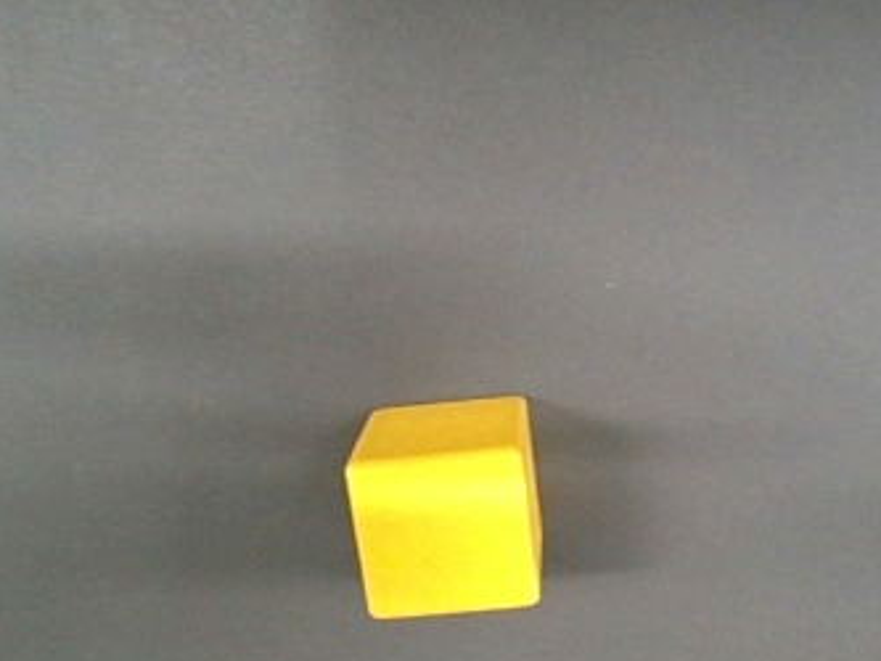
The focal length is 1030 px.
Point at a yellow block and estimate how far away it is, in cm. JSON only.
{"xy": [443, 501], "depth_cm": 28.3}
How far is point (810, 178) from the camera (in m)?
0.31
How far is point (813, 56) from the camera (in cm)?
30.0
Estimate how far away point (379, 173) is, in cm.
31.3
